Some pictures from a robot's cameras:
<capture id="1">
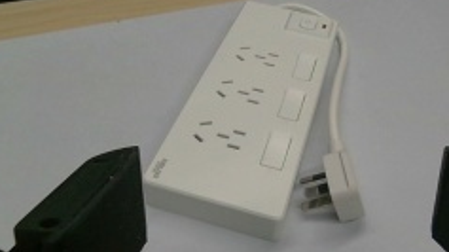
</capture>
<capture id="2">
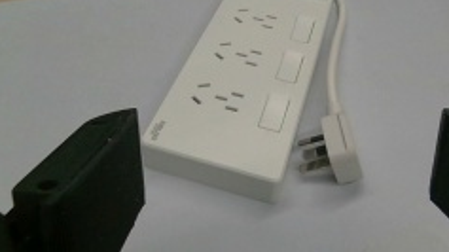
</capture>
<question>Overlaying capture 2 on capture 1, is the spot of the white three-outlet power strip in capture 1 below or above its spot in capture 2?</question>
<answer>below</answer>
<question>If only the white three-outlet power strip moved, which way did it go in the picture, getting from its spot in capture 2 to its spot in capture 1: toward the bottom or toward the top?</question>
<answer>toward the bottom</answer>
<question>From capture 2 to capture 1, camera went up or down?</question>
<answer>up</answer>
